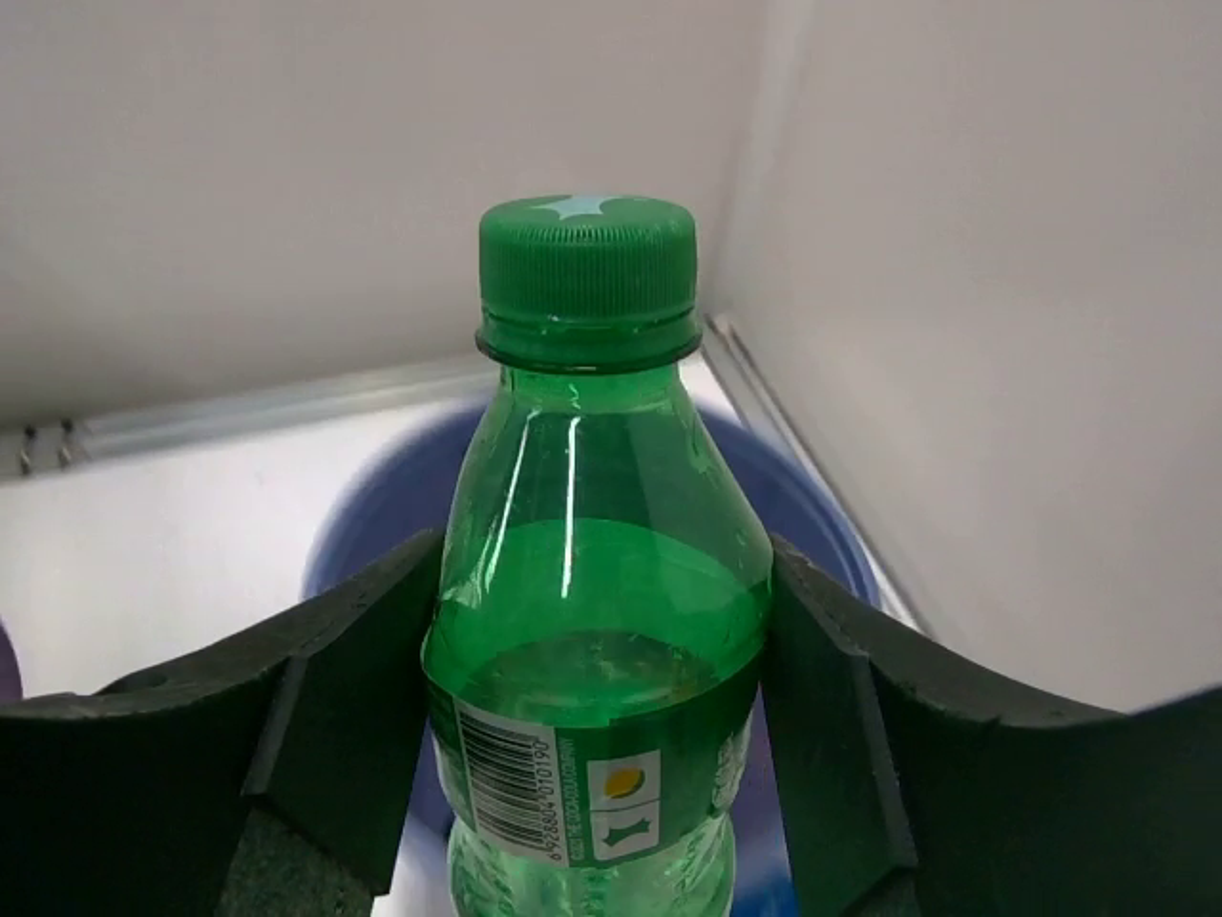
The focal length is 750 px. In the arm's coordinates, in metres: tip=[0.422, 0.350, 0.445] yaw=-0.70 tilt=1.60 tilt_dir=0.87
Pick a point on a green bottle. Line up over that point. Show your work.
Green bottle: at (600, 574)
Going straight down, the gripper lands at: (598, 549)
Gap right in the picture ~ -0.002 m
Gap up in the picture ~ -0.028 m
Picture right, in the arm's axes = (cos(yaw), sin(yaw)) = (cos(-0.70), sin(-0.70)) = (0.765, -0.644)
Picture up, in the arm's axes = (-sin(yaw), cos(yaw)) = (0.644, 0.765)
Move = gap right * picture right + gap up * picture up = -0.002 * (0.765, -0.644) + (-0.028) * (0.644, 0.765) = (-0.020, -0.020) m
Goal = tip + move = (0.422, 0.350) + (-0.020, -0.020) = (0.402, 0.330) m
Length of the move = sqrt((-0.020)**2 + (-0.020)**2) = 0.028 m
Lined up before moving (within 0.02 m)? 0.028 >= 0.02, so no
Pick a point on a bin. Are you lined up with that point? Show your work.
Bin: at (356, 526)
Going straight down, the gripper lands at: (598, 549)
Gap right in the picture ~ -0.094 m
Gap up in the picture ~ 0.110 m
Picture right, in the arm's axes = (cos(yaw), sin(yaw)) = (cos(-0.70), sin(-0.70)) = (0.765, -0.644)
Picture up, in the arm's axes = (-sin(yaw), cos(yaw)) = (0.644, 0.765)
Move = gap right * picture right + gap up * picture up = -0.094 * (0.765, -0.644) + 0.110 * (0.644, 0.765) = (-0.001, 0.145) m
Goal = tip + move = (0.422, 0.350) + (-0.001, 0.145) = (0.421, 0.495) m
Length of the move = sqrt((-0.001)**2 + 0.145**2) = 0.145 m
Lined up (within 0.02 m)? 0.145 >= 0.02, so no
